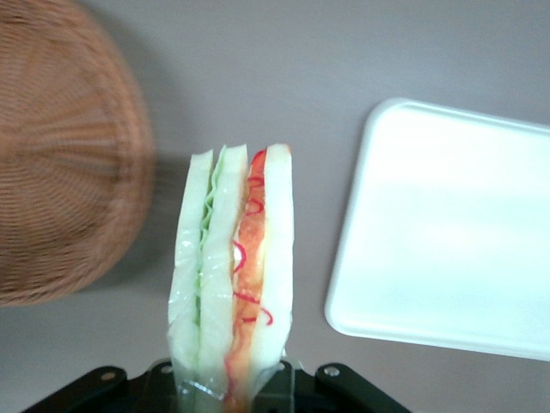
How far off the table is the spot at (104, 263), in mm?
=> 49 mm
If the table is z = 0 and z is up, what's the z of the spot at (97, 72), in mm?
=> 24 mm
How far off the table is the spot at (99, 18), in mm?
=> 0 mm
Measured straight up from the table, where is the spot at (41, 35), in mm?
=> 19 mm
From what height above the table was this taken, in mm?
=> 349 mm
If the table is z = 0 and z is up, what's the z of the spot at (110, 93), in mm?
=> 23 mm
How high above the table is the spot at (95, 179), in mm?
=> 18 mm
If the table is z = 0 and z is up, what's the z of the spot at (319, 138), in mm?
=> 0 mm
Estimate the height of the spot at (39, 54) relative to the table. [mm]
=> 15 mm
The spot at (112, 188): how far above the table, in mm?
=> 21 mm
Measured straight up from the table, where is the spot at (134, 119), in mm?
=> 31 mm
